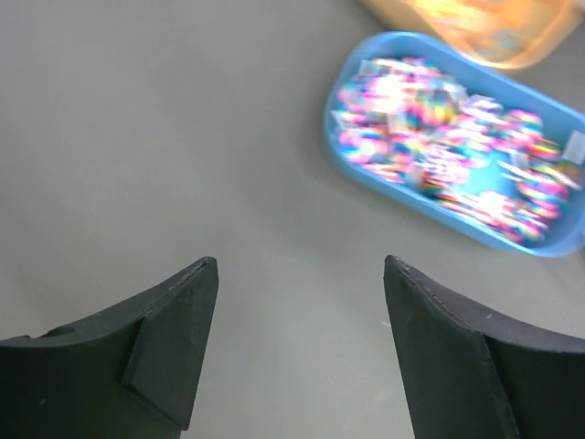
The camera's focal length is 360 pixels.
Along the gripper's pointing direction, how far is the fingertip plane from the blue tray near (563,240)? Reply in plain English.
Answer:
In the gripper's forward direction, the gap from the tips to the blue tray near (563,240) measures 2.5 inches.
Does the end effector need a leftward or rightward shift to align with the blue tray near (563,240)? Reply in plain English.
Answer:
To line up with the blue tray near (563,240), the gripper must shift right.
